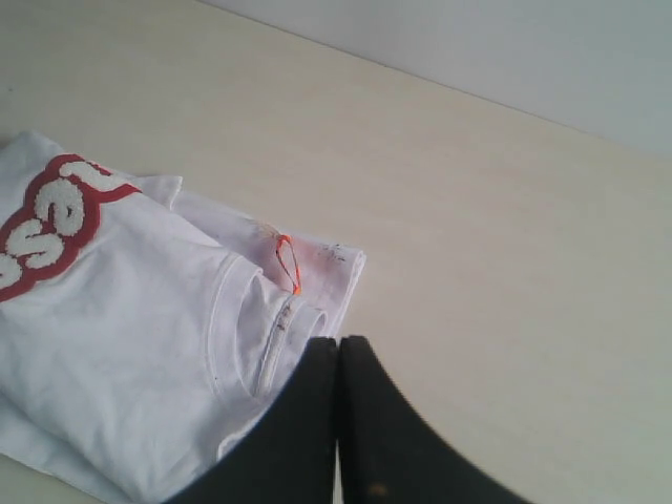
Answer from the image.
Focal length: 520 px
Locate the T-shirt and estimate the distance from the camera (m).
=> (125, 347), 0.361 meters
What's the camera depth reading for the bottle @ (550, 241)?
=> not visible
